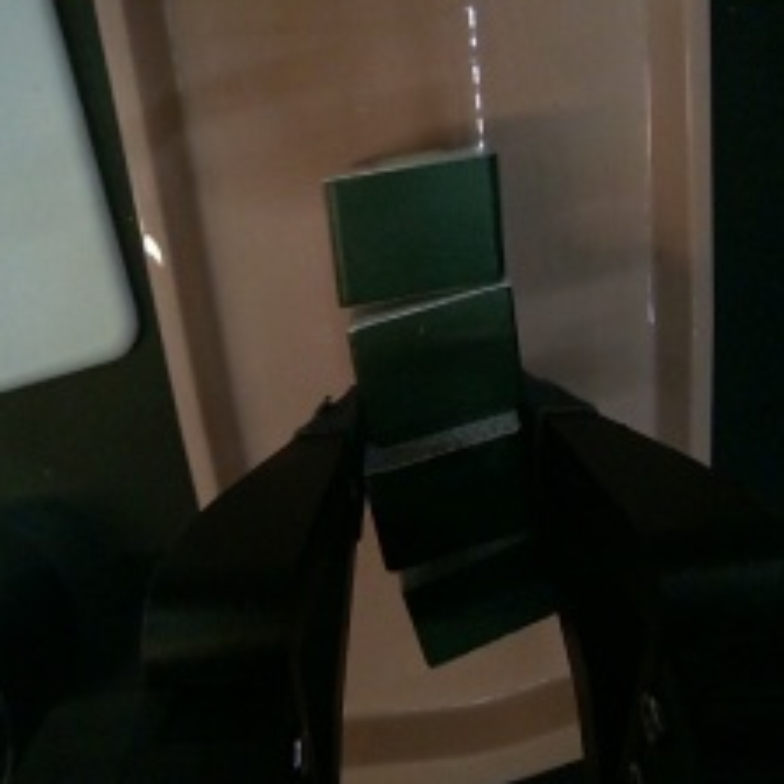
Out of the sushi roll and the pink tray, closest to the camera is the sushi roll.
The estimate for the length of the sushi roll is 3.3 cm.
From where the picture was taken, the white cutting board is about 14.9 cm away.
